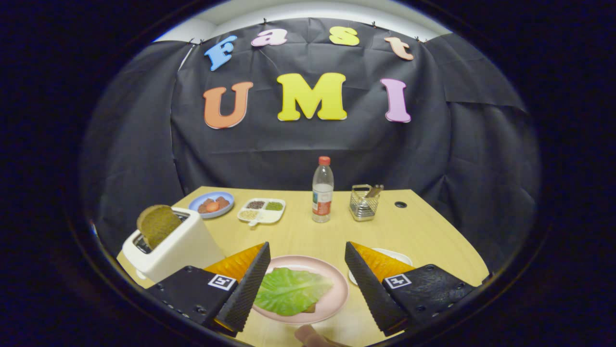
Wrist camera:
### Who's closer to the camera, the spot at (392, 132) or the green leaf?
The green leaf is nearer the lens.

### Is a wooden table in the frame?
yes

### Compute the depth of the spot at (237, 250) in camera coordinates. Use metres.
Close to 0.332 meters.

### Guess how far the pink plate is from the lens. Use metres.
Close to 0.245 meters.

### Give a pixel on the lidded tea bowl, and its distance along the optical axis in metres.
I can't find the lidded tea bowl in this picture.

